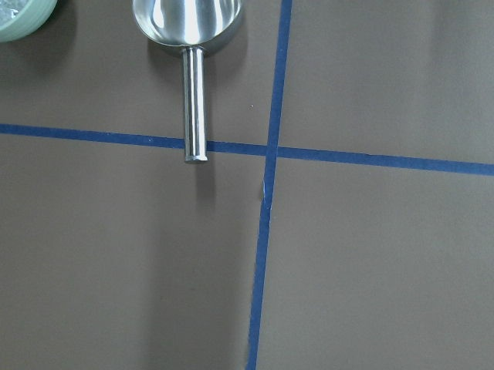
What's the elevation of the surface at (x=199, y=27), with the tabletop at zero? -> 2.4 cm
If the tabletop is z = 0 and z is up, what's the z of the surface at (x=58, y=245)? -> 0.0 cm
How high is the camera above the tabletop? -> 33.6 cm
